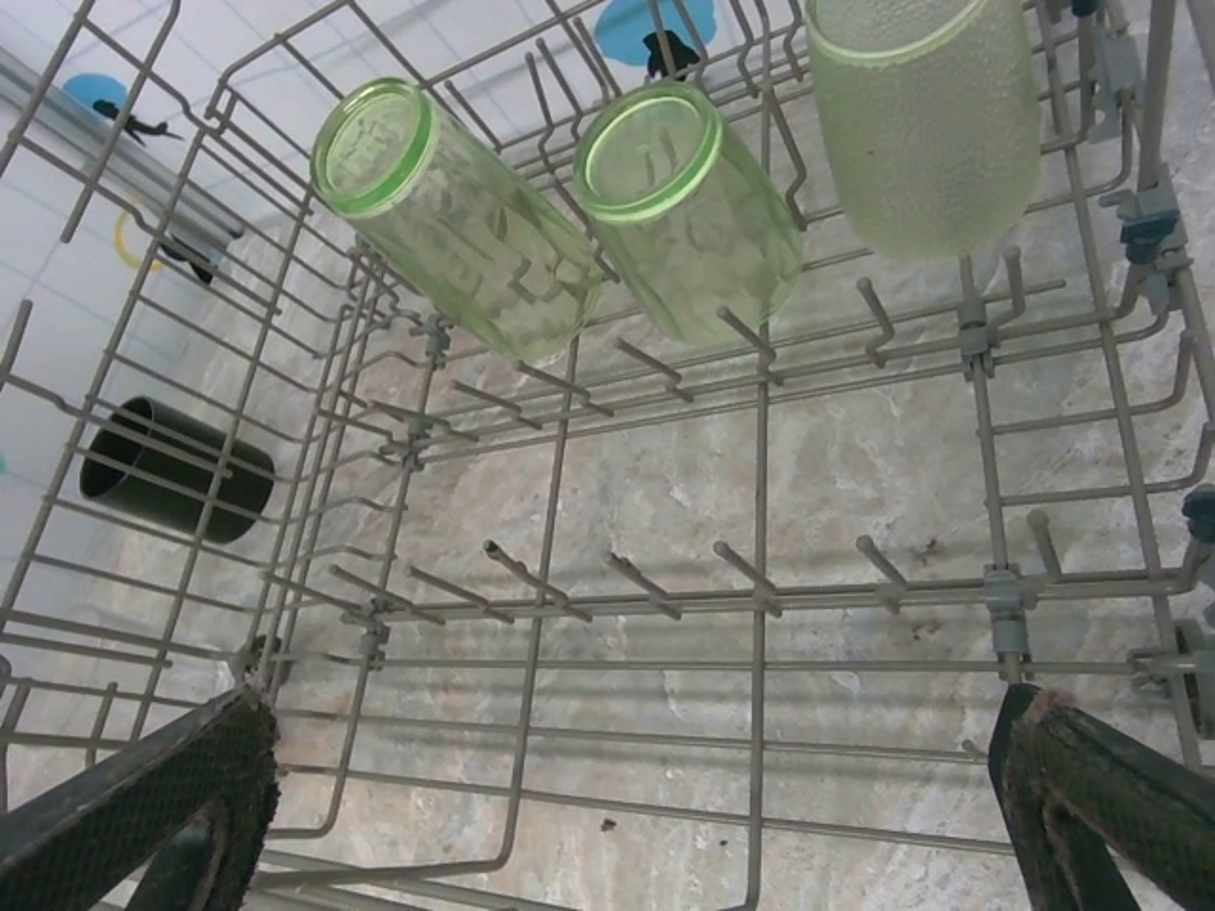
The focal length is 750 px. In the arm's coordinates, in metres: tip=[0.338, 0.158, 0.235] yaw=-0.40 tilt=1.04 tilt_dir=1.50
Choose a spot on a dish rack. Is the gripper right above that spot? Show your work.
Dish rack: pixel (811, 674)
Spot straight below the gripper: (936, 810)
Offset right in the image ≈ -0.040 m
Offset up in the image ≈ 0.054 m
Image right, in the arm's axes = (cos(yaw), sin(yaw)) = (cos(-0.40), sin(-0.40)) = (0.921, -0.389)
Image up, in the arm's axes = (-sin(yaw), cos(yaw)) = (0.389, 0.921)
Move = offset right * image right + offset up * image up = -0.040 * (0.921, -0.389) + 0.054 * (0.389, 0.921) = (-0.016, 0.065) m
Target = tip + move = (0.338, 0.158) + (-0.016, 0.065) = (0.322, 0.223) m
Length of the move = sqrt((-0.016)^2 + 0.065^2) = 0.067 m
Lined up (within 0.02 m)? 0.067 >= 0.02, so no
